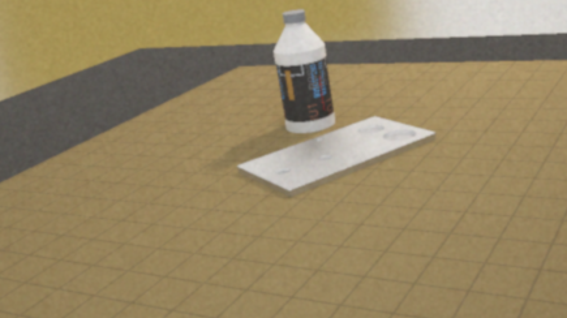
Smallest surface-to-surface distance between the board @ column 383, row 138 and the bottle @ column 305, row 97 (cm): 4.2
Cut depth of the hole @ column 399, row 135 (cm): 0.5
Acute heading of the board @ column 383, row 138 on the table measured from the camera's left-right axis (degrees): 32
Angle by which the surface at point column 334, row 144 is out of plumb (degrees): 90
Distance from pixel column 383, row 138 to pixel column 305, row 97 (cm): 13.0
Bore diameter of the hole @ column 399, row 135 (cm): 4.2
